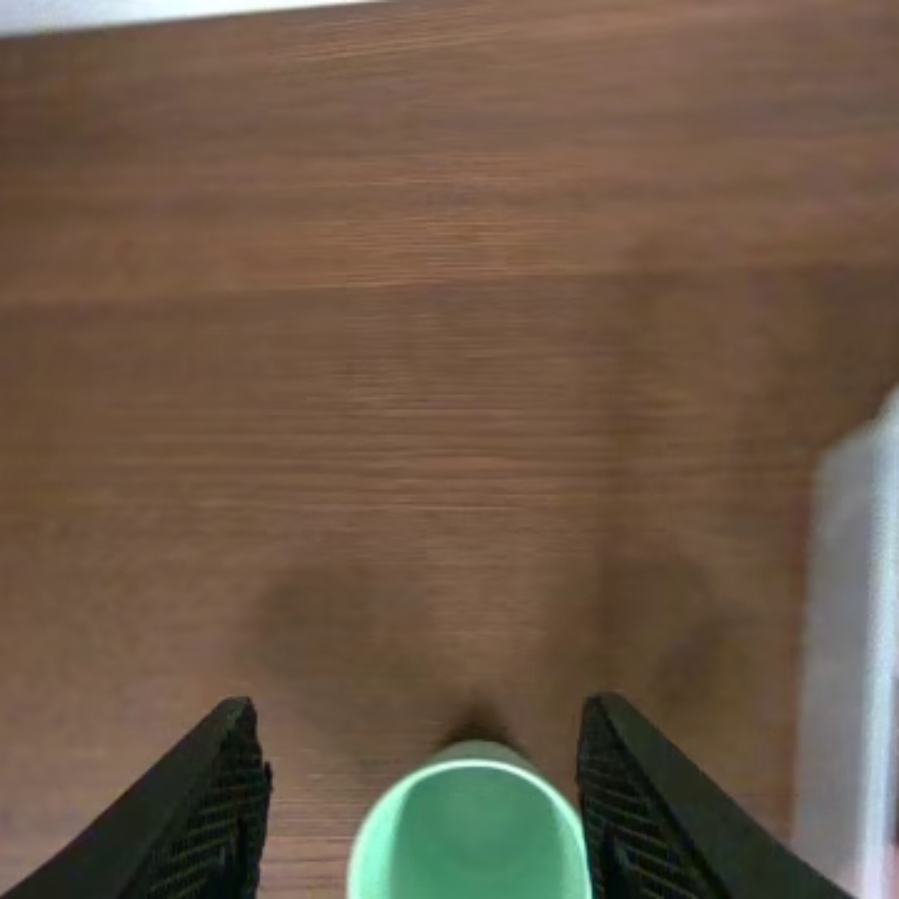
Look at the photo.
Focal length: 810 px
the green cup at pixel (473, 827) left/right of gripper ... right
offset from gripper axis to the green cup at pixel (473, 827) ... right 18 mm / down 215 mm
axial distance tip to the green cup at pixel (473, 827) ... 161 mm
